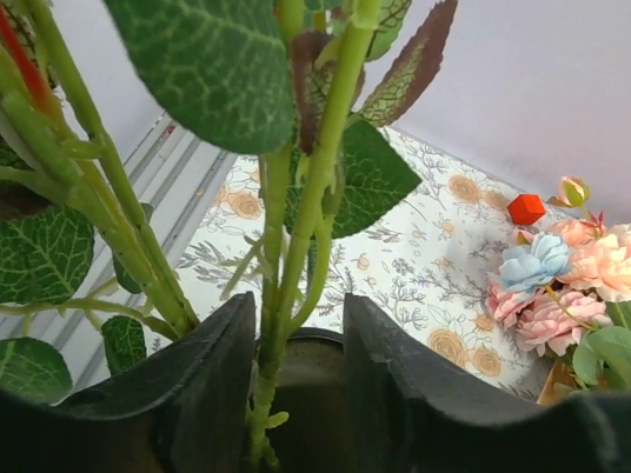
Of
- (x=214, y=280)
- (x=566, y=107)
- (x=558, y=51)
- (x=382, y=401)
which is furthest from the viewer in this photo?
(x=566, y=107)

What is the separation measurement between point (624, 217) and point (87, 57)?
23.46 inches

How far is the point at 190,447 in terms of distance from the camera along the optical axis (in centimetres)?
8.0

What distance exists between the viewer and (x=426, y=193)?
549mm

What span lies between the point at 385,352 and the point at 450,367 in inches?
0.49

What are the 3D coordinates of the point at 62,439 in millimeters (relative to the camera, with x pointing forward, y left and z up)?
(42, 22, -17)

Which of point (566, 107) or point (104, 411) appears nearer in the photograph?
point (104, 411)

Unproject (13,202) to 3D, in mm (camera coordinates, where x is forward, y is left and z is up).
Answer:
(104, 64, 7)

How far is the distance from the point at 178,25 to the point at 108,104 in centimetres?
36.8

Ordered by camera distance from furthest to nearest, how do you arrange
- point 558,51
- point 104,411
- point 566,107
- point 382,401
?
point 566,107 → point 558,51 → point 382,401 → point 104,411

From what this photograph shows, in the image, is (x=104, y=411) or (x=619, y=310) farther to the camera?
(x=619, y=310)

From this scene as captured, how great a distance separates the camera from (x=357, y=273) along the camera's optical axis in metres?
0.463

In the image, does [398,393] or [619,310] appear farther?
[619,310]

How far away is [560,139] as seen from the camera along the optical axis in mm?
557

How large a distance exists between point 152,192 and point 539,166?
0.430 m

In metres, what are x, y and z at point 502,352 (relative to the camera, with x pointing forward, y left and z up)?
(0.468, -0.171, -0.107)

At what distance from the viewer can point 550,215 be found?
0.599 meters

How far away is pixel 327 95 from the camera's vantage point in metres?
0.097

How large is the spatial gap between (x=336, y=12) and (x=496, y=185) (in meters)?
0.535

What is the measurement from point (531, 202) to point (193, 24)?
0.549 metres

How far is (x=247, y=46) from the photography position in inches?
3.03

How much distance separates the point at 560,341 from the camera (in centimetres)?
43.1

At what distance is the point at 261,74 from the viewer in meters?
0.081
